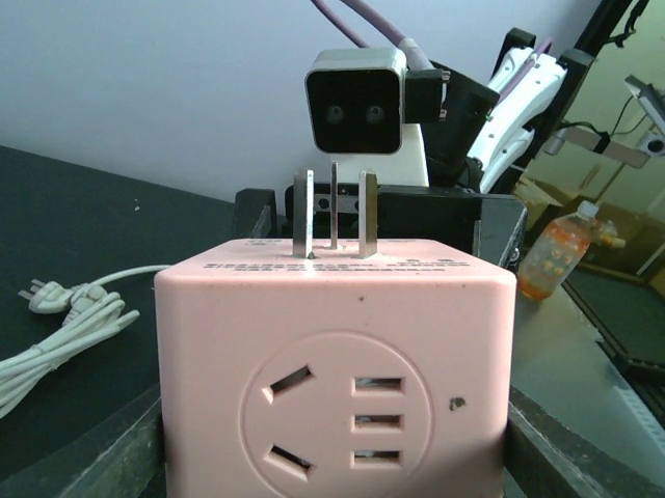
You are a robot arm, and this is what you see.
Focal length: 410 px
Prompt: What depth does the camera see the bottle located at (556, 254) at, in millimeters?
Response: 733 millimeters.

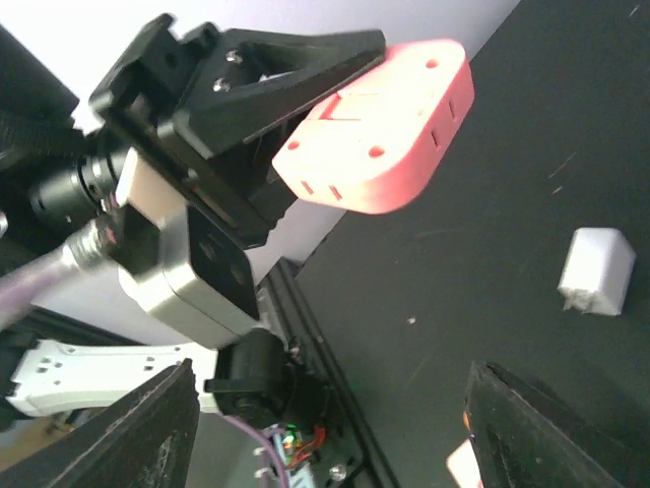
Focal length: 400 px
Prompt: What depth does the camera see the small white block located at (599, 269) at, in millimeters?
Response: 283 millimeters.

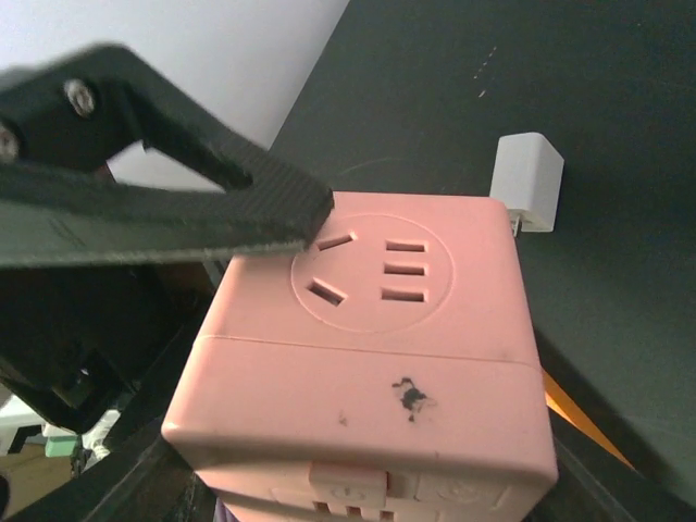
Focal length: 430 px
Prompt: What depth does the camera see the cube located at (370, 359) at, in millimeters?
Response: 76 millimeters.

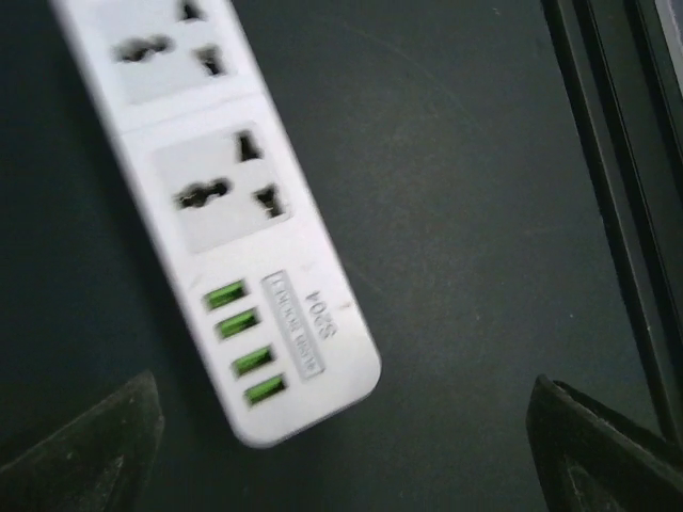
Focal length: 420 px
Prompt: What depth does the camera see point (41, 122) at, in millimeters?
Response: 150 millimeters.

